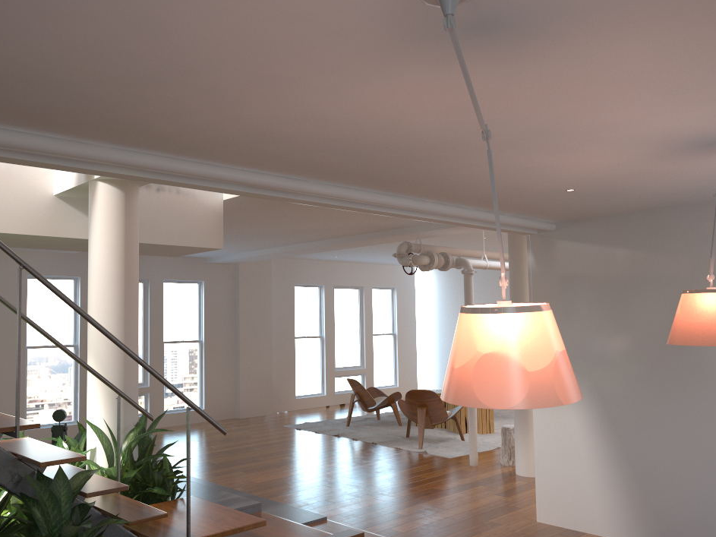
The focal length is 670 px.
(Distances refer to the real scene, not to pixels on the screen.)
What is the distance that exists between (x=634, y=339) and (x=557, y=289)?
70 centimetres

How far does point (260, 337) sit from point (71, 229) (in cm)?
692

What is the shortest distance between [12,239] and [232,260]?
18.7 ft

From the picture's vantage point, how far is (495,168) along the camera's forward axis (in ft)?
11.1

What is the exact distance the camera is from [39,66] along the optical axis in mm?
1955

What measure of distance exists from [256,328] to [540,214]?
7673 millimetres

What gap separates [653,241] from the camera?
4731 millimetres

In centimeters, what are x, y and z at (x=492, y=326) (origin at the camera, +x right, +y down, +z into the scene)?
(33, 14, 163)

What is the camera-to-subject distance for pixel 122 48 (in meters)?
1.84

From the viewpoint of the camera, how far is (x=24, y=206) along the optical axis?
4856mm

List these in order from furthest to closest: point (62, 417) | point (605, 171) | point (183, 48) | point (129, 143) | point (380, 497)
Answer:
point (380, 497), point (62, 417), point (605, 171), point (129, 143), point (183, 48)

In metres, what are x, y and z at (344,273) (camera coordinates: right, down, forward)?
(-0.27, 0.11, 13.49)

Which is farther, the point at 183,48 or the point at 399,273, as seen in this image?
the point at 399,273

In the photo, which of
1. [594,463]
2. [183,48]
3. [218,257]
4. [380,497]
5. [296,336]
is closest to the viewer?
[183,48]

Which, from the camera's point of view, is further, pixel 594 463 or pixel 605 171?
pixel 594 463

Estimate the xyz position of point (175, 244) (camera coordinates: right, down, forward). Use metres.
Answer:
(-1.54, -0.20, 5.67)

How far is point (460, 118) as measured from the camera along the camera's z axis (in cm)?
253

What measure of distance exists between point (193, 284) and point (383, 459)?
196 inches

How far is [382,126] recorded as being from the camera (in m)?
2.62

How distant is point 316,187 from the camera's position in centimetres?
358

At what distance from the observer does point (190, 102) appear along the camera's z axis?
230 cm

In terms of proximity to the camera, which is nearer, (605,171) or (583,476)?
(605,171)

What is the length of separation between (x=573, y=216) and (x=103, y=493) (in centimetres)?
365
